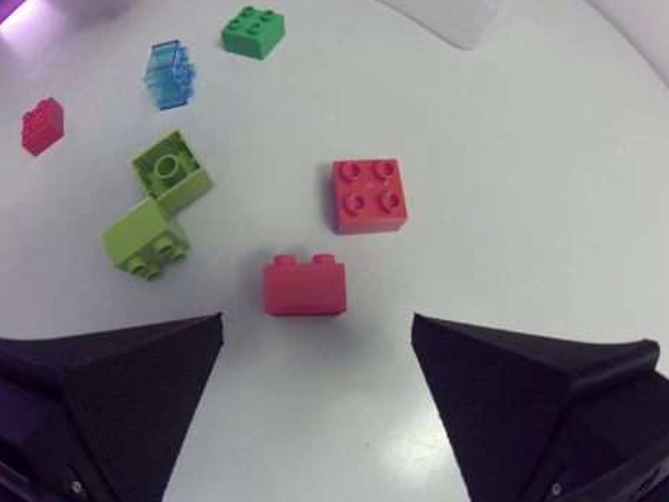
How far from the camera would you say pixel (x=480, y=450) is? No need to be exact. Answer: about 7 cm
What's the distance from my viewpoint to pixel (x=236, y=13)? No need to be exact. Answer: about 20 cm
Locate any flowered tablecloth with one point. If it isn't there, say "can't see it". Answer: can't see it
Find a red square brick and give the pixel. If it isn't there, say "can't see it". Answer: (x=370, y=195)
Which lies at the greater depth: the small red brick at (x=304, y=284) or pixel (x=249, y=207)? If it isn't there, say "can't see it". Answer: pixel (x=249, y=207)
